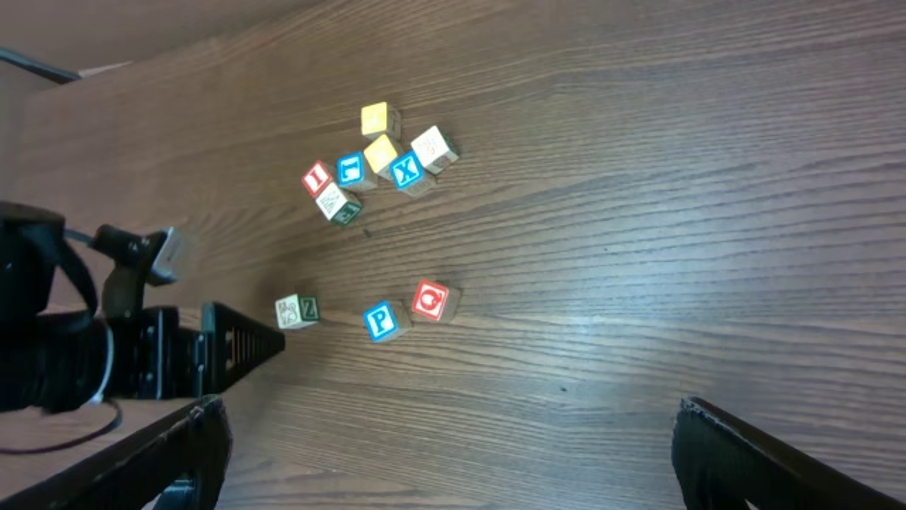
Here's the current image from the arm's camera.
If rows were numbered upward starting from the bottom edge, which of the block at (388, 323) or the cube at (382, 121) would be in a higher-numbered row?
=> the cube
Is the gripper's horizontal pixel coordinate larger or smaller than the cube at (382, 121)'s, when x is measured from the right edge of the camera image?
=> smaller
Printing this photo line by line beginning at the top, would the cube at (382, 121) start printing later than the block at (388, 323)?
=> no
